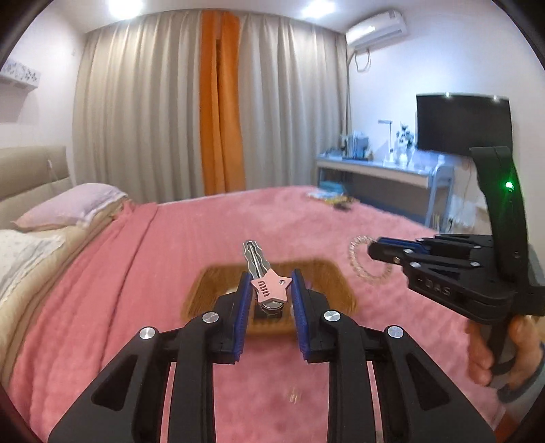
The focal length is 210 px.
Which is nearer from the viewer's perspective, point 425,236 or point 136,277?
point 136,277

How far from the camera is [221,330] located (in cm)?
7.6

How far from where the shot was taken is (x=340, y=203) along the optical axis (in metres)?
1.09

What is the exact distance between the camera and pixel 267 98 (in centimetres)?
194.0

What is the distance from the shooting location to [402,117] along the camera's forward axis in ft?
5.26

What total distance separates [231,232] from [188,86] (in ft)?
5.57

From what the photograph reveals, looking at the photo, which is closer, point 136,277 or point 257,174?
point 136,277

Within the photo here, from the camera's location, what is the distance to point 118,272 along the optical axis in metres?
0.48

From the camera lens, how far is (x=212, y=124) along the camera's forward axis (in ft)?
5.87

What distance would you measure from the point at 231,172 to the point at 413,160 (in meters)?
1.82

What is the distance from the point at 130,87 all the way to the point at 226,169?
135.2 cm

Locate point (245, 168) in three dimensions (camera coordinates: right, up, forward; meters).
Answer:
(-0.277, 0.587, 2.109)

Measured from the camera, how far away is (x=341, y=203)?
1.09m

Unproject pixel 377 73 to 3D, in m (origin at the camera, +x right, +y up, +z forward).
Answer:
(1.194, 1.721, 1.675)

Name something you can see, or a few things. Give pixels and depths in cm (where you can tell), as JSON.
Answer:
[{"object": "wicker basket", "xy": [336, 283], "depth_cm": 38.7}, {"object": "TV", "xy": [463, 123]}, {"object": "desk", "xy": [382, 170], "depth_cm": 146.8}, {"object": "bracelet", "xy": [358, 256]}, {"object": "pink blanket", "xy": [170, 239], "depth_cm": 73.6}, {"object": "pink star", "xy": [271, 289], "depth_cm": 12.2}]

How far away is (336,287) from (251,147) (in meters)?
1.93

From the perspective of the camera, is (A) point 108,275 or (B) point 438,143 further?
(B) point 438,143

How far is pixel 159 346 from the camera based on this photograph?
6.1cm
